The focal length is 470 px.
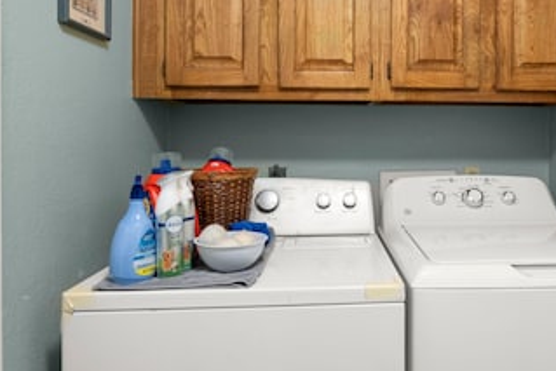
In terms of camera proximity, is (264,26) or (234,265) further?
(264,26)

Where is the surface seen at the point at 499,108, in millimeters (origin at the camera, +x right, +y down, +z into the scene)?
(934, -323, 1839)

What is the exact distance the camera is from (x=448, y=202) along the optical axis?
5.08ft

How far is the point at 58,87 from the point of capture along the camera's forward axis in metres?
1.22

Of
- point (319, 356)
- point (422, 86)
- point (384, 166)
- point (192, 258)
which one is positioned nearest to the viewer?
point (319, 356)

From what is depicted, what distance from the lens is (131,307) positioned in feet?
3.50

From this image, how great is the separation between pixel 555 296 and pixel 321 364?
1.77 feet

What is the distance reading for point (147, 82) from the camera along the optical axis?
5.38 feet

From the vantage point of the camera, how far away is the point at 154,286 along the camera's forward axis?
108cm

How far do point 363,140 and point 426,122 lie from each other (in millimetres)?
275

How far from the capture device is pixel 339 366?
104 cm

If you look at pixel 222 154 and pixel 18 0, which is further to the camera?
pixel 222 154

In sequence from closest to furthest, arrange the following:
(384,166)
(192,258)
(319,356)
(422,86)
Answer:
(319,356) < (192,258) < (422,86) < (384,166)

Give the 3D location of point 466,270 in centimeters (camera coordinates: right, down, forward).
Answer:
(43, 19, 104)

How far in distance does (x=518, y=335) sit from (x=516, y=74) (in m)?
0.94

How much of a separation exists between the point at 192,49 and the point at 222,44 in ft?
0.33

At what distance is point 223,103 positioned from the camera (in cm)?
195

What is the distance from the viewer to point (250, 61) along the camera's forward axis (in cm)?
159

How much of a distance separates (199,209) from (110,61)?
21.3 inches

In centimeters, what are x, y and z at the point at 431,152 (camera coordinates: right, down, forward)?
(65, -14, 189)

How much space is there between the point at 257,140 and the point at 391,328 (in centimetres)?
109

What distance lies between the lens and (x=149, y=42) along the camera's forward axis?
1.62 m

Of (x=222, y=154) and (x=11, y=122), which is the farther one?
(x=222, y=154)
